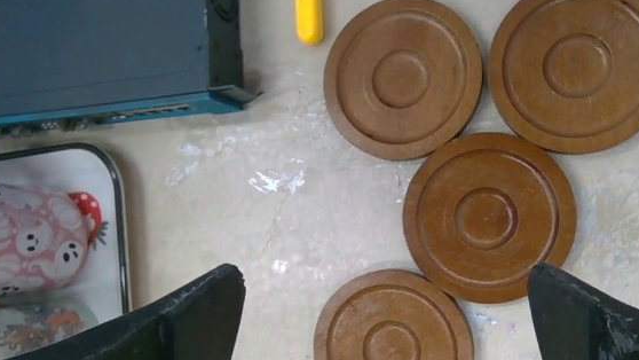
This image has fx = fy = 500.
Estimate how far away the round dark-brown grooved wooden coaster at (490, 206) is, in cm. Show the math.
Real size ≈ 10.8 cm
Edge pixels: (423, 272), (553, 160)
Size in the image = √((553 − 423)² + (272 − 160)²) = 172 px
Distance from the camera = focal length × real size ÷ size in the image = 500 × 10.8 ÷ 172 = 31.4 cm
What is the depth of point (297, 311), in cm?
36.3
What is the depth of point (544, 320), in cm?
13.6
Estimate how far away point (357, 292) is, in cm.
33.9
